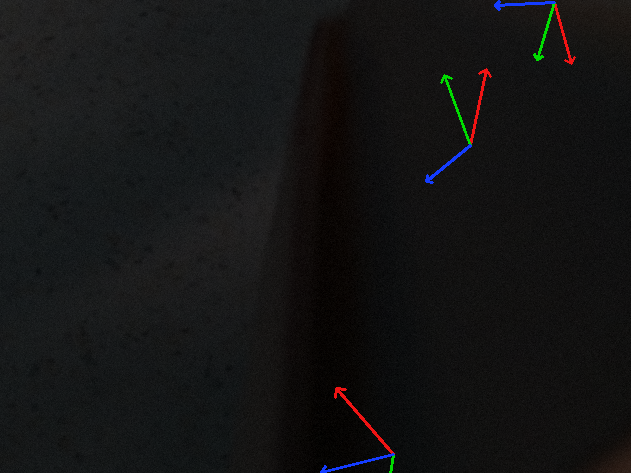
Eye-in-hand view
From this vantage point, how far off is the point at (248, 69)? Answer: The depth is 0.21m.
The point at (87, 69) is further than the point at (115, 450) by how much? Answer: My estimate is 0.07m.
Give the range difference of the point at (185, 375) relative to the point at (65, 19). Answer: Approximately -0.07m.
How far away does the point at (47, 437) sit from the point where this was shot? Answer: Looks like 0.13m.
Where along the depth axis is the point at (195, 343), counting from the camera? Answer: About 0.15m from the camera.
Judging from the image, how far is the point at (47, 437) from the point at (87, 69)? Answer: Approximately 0.12m.
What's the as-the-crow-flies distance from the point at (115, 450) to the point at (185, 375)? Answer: Straight line: 0.02m.
